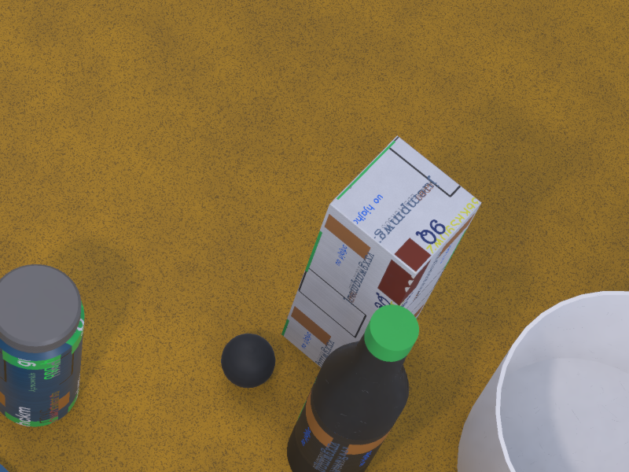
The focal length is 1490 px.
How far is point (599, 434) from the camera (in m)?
1.131
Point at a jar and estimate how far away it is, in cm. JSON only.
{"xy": [39, 344], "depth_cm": 93.6}
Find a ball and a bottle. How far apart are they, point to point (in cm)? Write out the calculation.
Ball: at (248, 360), depth ≈ 107.4 cm
Bottle: at (355, 397), depth ≈ 94.0 cm
Difference across the image ≈ 7.5 cm
Depth difference = 107.4 - 94.0 = 13.4 cm
Straight-line distance = sqrt(difference across the image^2 + depth difference^2) = sqrt(7.5^2 + 13.4^2) = 15.4 cm
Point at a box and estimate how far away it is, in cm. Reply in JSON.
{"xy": [378, 248], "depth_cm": 94.2}
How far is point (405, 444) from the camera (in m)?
1.106
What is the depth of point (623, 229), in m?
1.223
